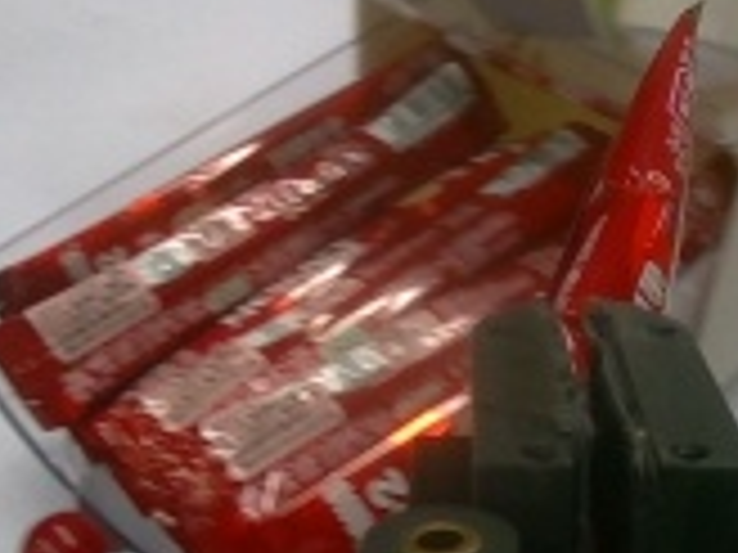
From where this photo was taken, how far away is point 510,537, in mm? That's 70 millimeters.
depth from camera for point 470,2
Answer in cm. Maybe 22.0 centimeters.
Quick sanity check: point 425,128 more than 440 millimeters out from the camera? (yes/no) No.
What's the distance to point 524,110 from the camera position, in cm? Depth: 27.8 centimeters.
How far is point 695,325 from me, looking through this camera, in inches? Maybe 8.7 inches.
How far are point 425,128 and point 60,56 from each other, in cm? The distance is about 23.2 centimeters.
